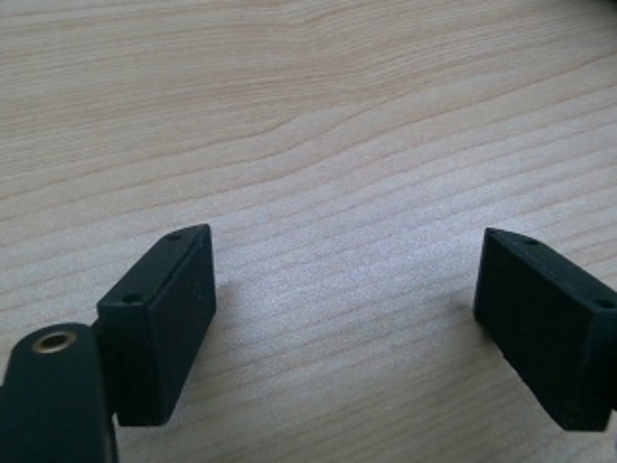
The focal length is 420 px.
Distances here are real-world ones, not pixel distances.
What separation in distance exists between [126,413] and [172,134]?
0.09 metres

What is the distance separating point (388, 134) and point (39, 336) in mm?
112

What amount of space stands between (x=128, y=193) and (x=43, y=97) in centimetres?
5.5

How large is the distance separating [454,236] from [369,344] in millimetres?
41

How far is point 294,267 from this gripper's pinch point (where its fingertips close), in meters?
0.01

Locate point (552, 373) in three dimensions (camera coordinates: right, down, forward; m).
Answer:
(0.041, 0.024, 0.069)

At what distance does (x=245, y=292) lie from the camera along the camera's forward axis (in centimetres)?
11.1

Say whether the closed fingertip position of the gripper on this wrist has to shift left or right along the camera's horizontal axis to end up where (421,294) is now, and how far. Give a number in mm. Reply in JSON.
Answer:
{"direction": "right", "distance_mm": 21}

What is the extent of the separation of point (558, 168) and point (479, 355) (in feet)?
0.23

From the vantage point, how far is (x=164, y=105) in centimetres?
14.3

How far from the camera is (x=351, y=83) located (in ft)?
0.49

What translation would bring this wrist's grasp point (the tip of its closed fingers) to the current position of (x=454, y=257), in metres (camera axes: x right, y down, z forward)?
(0.032, 0.000, 0.004)

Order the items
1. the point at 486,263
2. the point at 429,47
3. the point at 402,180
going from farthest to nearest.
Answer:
the point at 429,47
the point at 402,180
the point at 486,263

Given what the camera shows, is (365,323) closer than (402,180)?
Yes

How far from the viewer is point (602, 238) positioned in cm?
12.0

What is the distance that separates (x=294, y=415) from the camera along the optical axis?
9.7 cm

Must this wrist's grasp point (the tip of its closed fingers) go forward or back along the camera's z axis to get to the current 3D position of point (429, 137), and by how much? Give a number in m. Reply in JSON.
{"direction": "forward", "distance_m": 0.024}

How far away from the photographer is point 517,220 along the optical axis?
0.404 ft

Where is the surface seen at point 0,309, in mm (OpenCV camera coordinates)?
(-80, 20, 108)

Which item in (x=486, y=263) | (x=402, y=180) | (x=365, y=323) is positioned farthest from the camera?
(x=402, y=180)

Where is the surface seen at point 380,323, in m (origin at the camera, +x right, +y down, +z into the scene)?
(0.019, 0.024, 0.108)

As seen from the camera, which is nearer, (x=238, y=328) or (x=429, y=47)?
(x=238, y=328)

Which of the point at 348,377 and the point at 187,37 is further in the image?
the point at 187,37

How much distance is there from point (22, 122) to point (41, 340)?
4.22 inches

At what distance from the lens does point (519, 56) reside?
0.16m

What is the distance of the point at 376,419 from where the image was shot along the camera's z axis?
97 millimetres

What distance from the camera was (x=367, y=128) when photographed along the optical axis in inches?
5.48
